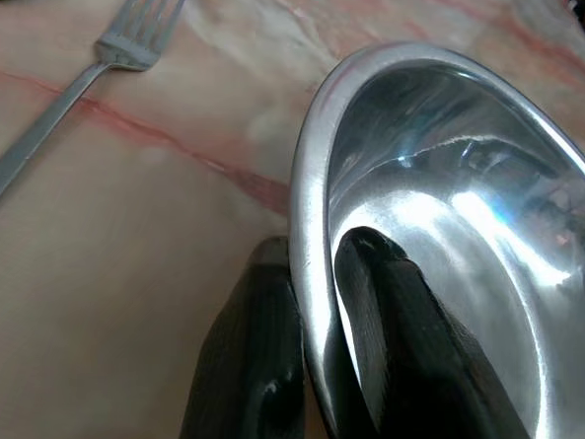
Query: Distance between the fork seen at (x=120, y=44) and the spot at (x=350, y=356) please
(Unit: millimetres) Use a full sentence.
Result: From the fork seen at (x=120, y=44) to the spot at (x=350, y=356) it is 161 mm.
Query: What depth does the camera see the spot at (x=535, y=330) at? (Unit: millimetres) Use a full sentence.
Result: Measured from the camera, the spot at (x=535, y=330) is 163 mm away.
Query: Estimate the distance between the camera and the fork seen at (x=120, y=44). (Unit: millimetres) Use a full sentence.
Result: The fork seen at (x=120, y=44) is at a depth of 169 mm.
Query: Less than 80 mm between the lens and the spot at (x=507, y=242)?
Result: No.
